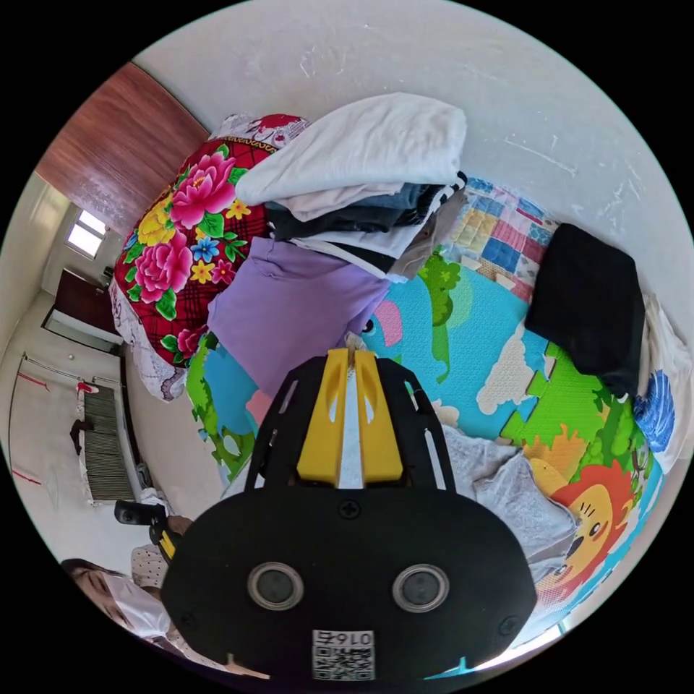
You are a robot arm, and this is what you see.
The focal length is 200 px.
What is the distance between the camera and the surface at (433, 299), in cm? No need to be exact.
I'd say 40 cm.
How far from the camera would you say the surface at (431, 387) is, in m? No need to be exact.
The depth is 0.35 m.
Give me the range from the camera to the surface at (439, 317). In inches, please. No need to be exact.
Maybe 15 in.
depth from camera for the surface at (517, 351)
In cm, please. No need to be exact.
31 cm from the camera.
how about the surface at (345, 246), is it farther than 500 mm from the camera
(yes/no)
no
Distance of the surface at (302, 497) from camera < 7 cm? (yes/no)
yes
